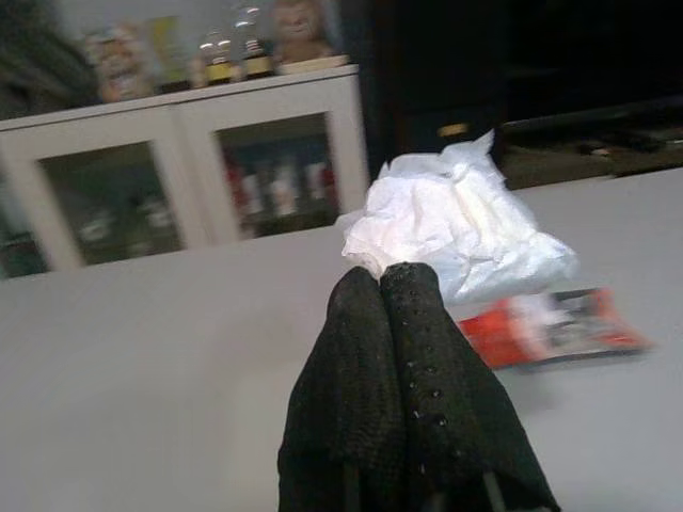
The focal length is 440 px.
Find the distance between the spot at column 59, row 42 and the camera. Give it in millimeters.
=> Its depth is about 1028 mm.
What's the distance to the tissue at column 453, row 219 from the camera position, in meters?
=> Looks like 0.125 m.
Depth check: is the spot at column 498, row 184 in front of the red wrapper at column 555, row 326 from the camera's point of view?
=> yes
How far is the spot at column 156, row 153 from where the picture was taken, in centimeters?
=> Approximately 86.4 cm.
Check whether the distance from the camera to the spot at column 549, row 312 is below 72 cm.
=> yes
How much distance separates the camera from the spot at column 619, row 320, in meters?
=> The spot at column 619, row 320 sits about 0.294 m away.
